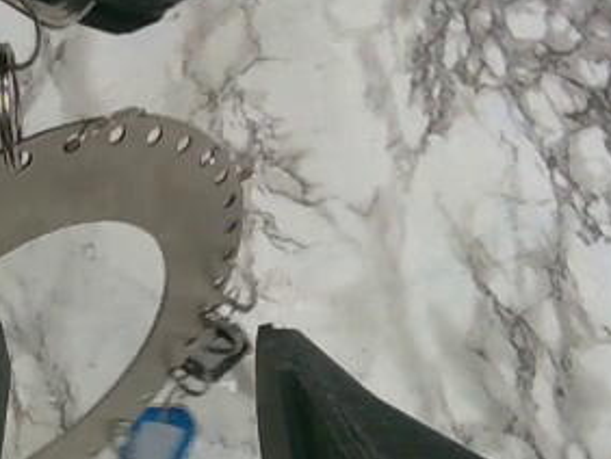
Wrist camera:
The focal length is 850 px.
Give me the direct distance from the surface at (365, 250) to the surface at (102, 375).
5.4 inches
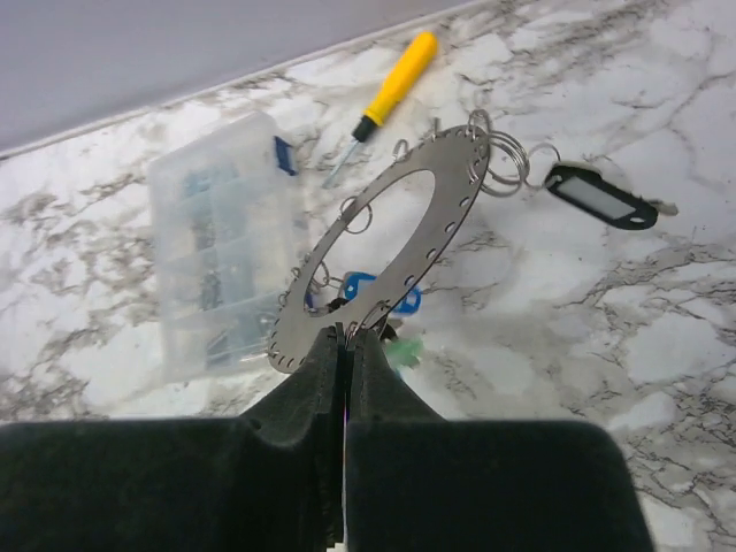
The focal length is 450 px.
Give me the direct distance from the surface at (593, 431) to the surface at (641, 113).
13.2 inches
